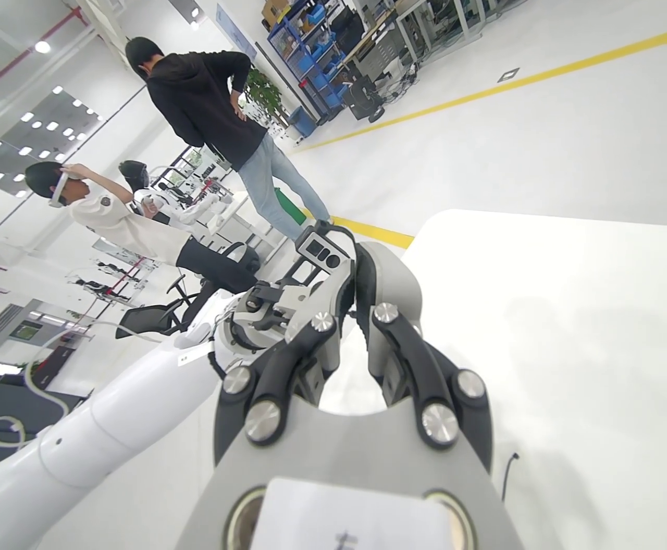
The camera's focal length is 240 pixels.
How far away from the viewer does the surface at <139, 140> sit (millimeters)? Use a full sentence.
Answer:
Relative to the camera, the surface at <139, 140> sits at a depth of 5112 millimeters.
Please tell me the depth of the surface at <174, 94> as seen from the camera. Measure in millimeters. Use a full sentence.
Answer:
Along the camera's viewing axis, the surface at <174, 94> is 1271 millimeters out.
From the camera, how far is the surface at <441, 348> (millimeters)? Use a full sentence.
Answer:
The camera is separated from the surface at <441, 348> by 353 millimeters.
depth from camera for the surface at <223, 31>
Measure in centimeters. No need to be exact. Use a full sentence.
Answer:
From the lens, the surface at <223, 31> is about 420 centimeters away.
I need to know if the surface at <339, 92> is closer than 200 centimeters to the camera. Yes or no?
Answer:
no
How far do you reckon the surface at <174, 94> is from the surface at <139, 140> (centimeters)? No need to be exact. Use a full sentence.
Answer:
The direct distance between the surface at <174, 94> and the surface at <139, 140> works out to 561 centimeters.
